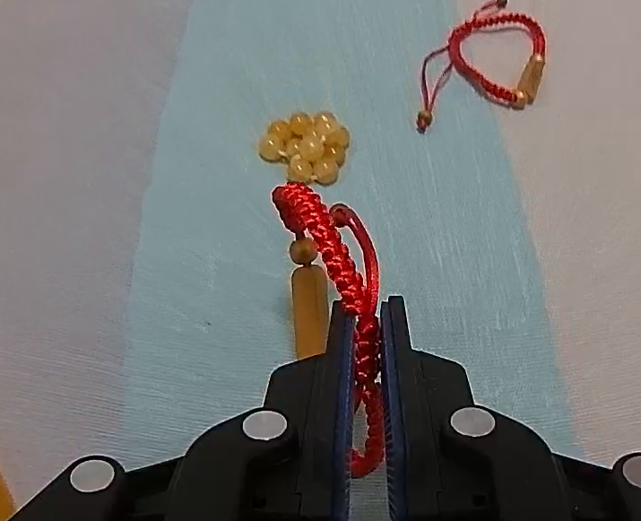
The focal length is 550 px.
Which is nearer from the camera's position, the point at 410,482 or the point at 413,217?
the point at 410,482

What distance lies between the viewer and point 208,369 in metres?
0.178

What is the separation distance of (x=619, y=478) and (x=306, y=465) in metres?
0.043

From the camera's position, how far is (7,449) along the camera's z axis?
16.3 cm

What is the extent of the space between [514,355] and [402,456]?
0.115 m

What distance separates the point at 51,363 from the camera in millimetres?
178

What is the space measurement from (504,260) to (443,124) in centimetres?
6.8

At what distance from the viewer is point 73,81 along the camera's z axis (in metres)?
0.247

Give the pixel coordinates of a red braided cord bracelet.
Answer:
(340, 256)

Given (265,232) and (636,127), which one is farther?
(636,127)

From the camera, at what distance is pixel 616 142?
0.725 feet

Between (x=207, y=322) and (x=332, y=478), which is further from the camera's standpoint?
(x=207, y=322)

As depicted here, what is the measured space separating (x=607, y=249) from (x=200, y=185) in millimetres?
162

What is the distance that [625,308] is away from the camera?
183mm

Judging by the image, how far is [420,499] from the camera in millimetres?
68

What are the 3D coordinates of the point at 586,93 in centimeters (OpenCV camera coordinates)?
(12.9, -7.9, 23.7)

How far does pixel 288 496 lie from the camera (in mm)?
70

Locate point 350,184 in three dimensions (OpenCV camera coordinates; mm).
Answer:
(11, -30, 213)
